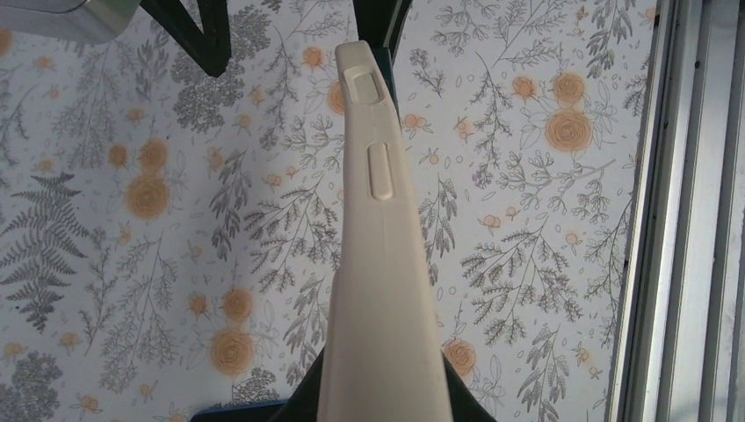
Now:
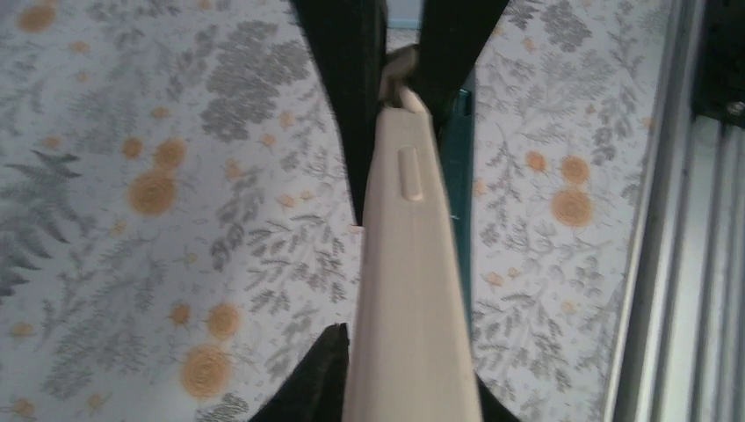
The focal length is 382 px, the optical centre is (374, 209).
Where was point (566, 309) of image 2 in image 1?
[571, 239]
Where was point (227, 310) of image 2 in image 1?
[239, 294]
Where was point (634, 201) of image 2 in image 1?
[640, 111]
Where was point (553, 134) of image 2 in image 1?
[542, 51]
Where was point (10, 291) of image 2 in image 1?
[51, 308]
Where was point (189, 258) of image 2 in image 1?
[194, 252]
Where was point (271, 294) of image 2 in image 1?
[276, 272]
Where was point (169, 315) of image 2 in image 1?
[189, 307]
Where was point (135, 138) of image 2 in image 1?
[119, 145]
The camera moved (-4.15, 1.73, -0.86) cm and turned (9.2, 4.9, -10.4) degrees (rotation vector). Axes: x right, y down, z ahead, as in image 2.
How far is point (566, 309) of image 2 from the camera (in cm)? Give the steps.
In image 1: (571, 239)
Lens distortion: small
Without the rotation = (571, 239) rotated by (-9.2, -4.9, 10.4) degrees = (523, 332)
Disparity in x = 523 - 566 = -43 px
Pixels from centre = 523 - 374 = 149 px
Depth = (focal length * move right - pixels from centre * move ahead) / disparity = (382 * (-4.15) - 149 * (-0.86)) / (-43) = (-1585.3 - (-128.14)) / (-43) = -1457.16 / (-43) = 33.9 cm
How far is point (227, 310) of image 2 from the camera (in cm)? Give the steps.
In image 1: (239, 294)
Lens distortion: small
Without the rotation = (239, 294) rotated by (-9.2, -4.9, 10.4) degrees = (173, 334)
Disparity in x = 173 - 227 = -54 px
Pixels from centre = 173 - 374 = -201 px
Depth = (focal length * move right - pixels from centre * move ahead) / disparity = (382 * (-4.15) - (-201) * (-0.86)) / (-54) = (-1585.3 - 172.86) / (-54) = -1758.16 / (-54) = 32.6 cm
